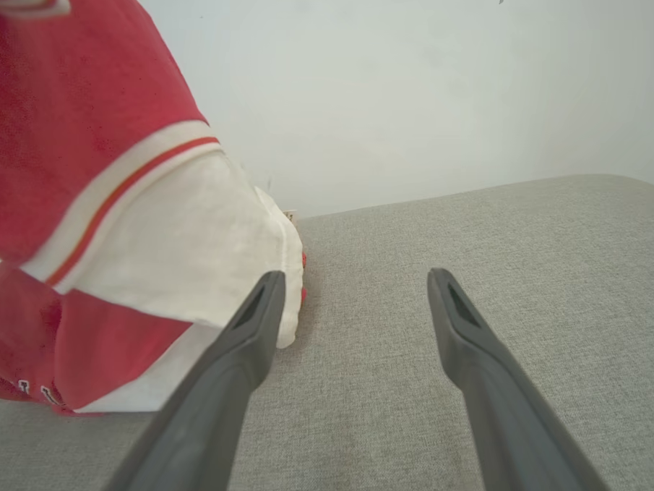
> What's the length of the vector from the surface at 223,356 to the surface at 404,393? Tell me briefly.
I'd say 0.141 m.
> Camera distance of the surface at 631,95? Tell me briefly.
Looks like 0.509 m.
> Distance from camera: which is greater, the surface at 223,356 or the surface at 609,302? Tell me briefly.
the surface at 609,302
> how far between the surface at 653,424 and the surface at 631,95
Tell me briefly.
0.584 m
